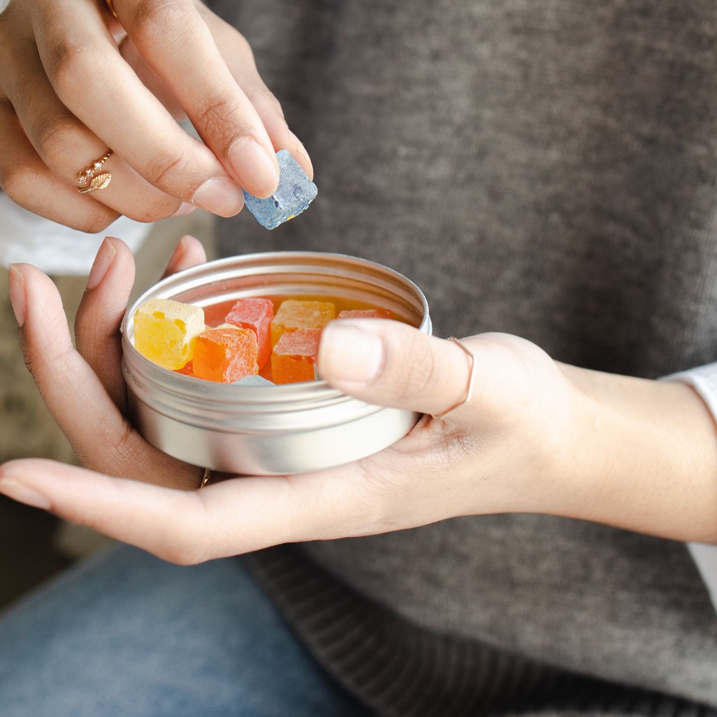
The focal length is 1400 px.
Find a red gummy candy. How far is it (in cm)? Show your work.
Position in the image: (254, 322)
Endpoints: (244, 298), (269, 357)
Span in pixels = √((269 − 244)² + (357 − 298)²) = 64 px
True span ≈ 1.7 cm
Distance from the camera = focal length × true span / span in pixels = 1400 × 1.7 / 64 = 37.2 cm
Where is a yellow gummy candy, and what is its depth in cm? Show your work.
Position in the image: (168, 330)
Endpoints: (164, 367), (170, 299)
Span in pixels = √((170 − 164)² + (367 − 299)²) = 68 px
True span ≈ 1.8 cm
Distance from the camera = focal length × true span / span in pixels = 1400 × 1.8 / 68 = 37.1 cm
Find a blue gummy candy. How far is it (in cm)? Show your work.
Position in the image: (284, 195)
Endpoints: (261, 225), (302, 168)
Span in pixels = √((302 − 261)² + (225 − 168)²) = 70 px
True span ≈ 1.9 cm
Distance from the camera = focal length × true span / span in pixels = 1400 × 1.9 / 70 = 38.0 cm
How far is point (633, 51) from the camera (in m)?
0.466
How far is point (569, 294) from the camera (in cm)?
49.1
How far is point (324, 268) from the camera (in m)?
0.387
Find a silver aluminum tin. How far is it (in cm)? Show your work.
Position in the image: (277, 408)
Endpoints: (136, 428), (428, 304)
Span in pixels = √((428 − 136)² + (428 − 304)²) = 317 px
True span ≈ 7.7 cm
Distance from the camera = focal length × true span / span in pixels = 1400 × 7.7 / 317 = 34.0 cm
